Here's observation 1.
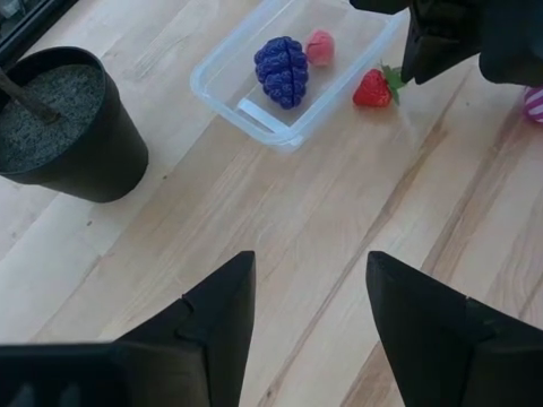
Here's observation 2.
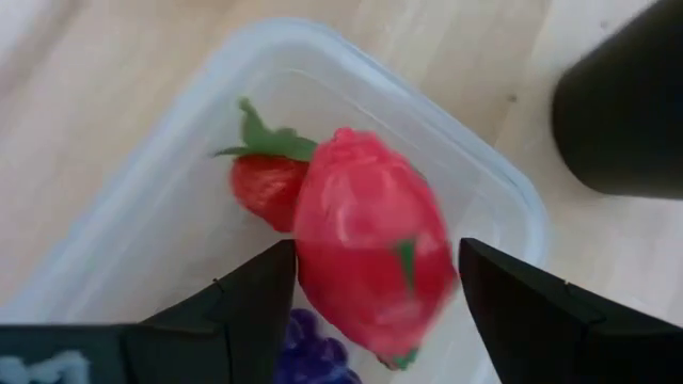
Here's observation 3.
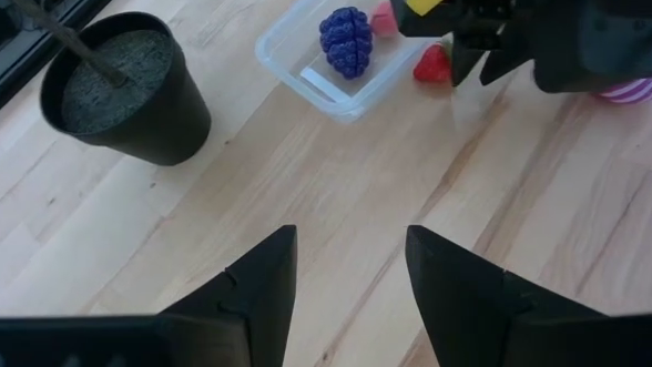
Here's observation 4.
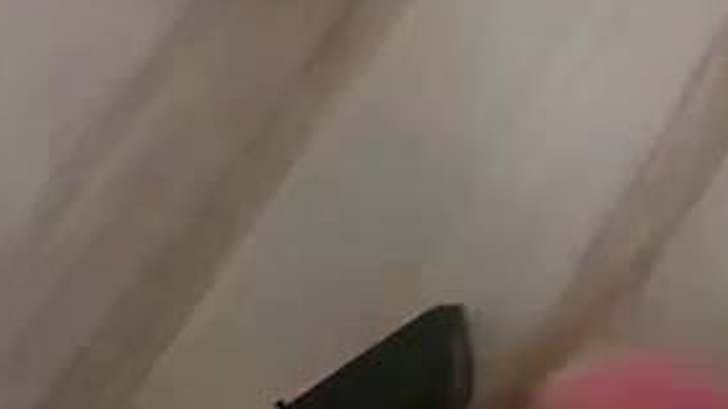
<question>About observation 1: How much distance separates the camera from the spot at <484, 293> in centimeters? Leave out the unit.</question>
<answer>25.5</answer>
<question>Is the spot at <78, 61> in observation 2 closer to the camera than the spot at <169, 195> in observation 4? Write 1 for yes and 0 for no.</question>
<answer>0</answer>
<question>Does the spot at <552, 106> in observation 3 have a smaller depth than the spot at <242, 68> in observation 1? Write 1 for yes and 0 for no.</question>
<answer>1</answer>
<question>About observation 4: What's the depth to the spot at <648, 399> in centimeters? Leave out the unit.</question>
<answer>10.8</answer>
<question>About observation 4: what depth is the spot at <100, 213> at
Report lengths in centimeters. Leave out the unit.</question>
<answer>11.0</answer>
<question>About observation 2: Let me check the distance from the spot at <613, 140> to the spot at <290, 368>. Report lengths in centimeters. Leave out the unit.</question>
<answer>16.7</answer>
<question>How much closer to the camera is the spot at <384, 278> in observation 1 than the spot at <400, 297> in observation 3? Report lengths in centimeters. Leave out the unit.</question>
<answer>17.9</answer>
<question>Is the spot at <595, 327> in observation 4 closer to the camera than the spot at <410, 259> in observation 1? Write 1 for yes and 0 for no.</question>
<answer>1</answer>
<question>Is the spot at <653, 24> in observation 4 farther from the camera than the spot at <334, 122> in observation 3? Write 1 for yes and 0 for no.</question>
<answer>0</answer>
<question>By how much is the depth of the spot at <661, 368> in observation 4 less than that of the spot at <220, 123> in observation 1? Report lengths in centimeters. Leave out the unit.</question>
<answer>25.5</answer>
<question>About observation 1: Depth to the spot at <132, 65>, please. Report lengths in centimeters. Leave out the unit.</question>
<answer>42.0</answer>
